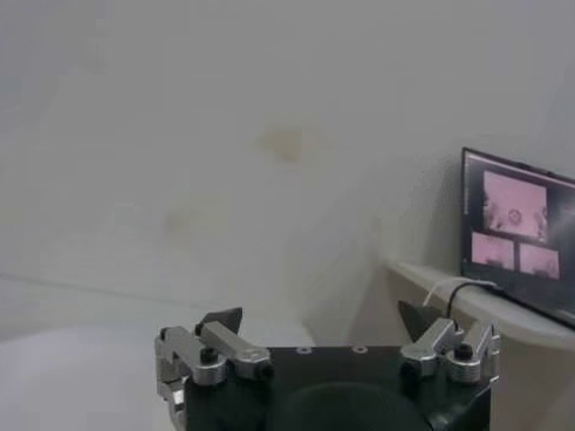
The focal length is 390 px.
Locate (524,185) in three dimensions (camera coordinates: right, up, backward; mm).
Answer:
(488, 62, -774)

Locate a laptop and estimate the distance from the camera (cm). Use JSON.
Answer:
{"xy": [532, 235], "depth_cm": 74.5}

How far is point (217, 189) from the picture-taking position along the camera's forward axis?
685 millimetres

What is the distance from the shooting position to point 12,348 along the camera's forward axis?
40.4cm

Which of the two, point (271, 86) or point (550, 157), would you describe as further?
point (550, 157)

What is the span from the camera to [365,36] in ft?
2.30

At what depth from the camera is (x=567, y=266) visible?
2.458ft

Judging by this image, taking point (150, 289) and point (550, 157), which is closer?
point (150, 289)

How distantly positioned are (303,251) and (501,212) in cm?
39.6

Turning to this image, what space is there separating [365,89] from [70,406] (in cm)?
64.0

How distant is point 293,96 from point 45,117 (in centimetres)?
39.9

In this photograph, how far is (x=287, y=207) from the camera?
71.5 cm

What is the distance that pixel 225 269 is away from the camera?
27.79 inches

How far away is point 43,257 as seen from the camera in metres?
0.64

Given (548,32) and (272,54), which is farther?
(548,32)

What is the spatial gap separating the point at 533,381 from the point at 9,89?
45.03 inches

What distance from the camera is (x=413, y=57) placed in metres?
0.73

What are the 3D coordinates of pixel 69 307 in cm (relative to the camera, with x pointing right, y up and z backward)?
(-32.1, -13.5, -58.3)
